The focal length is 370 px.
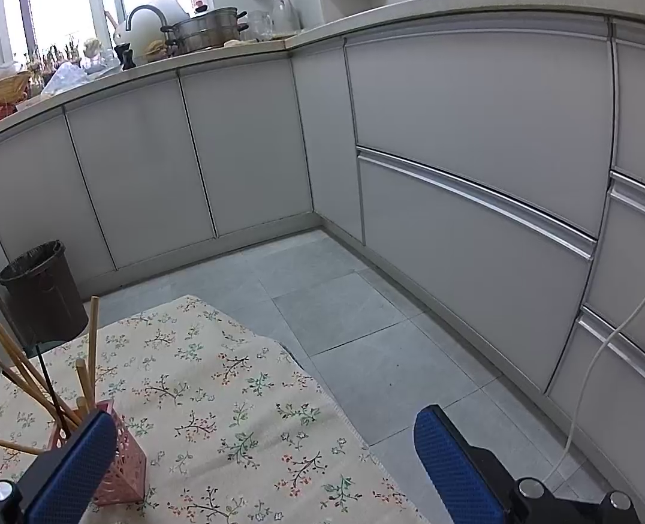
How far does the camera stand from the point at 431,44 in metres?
0.630

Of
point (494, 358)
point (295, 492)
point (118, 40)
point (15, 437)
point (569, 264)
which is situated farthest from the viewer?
point (118, 40)

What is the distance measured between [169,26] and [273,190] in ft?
2.741

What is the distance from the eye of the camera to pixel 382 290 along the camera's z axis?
113.1 centimetres

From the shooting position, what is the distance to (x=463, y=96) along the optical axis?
621 mm

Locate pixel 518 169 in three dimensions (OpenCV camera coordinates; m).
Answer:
(0.343, -0.167, 0.567)

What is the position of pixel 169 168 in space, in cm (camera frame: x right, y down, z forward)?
(-52.5, -34.4, 119.6)

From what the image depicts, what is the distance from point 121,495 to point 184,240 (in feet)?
3.700

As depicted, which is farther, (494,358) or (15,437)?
(494,358)

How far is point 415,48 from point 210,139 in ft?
2.638

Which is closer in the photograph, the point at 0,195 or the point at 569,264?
the point at 569,264

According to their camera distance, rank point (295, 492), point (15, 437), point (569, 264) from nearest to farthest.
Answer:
point (295, 492), point (15, 437), point (569, 264)

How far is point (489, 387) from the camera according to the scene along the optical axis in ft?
2.471

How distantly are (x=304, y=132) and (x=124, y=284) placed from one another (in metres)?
0.905

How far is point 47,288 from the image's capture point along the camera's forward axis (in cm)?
91.3

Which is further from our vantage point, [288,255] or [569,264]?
[288,255]

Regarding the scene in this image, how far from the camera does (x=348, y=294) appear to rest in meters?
1.134

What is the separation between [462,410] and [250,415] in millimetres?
504

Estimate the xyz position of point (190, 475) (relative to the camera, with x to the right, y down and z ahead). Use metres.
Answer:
(-0.143, 0.239, 0.345)

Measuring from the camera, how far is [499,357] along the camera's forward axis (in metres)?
0.733

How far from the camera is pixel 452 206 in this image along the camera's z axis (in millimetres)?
764

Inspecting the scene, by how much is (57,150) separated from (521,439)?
1.543 meters

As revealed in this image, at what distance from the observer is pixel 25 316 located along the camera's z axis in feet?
2.944
